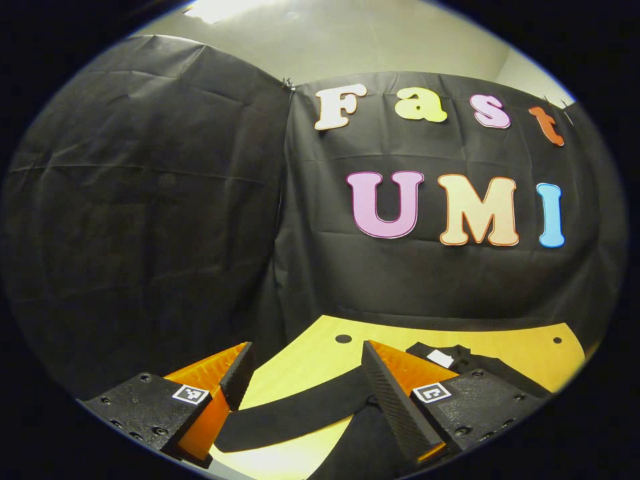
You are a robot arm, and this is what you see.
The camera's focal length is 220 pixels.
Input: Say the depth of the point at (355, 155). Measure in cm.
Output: roughly 85.5 cm
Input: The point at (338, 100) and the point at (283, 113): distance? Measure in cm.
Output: roughly 30.2 cm
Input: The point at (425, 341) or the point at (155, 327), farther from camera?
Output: the point at (425, 341)
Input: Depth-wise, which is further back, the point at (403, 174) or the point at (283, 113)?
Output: the point at (283, 113)
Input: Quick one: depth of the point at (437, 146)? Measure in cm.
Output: roughly 69.2 cm
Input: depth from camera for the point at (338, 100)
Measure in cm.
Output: roughly 87.3 cm
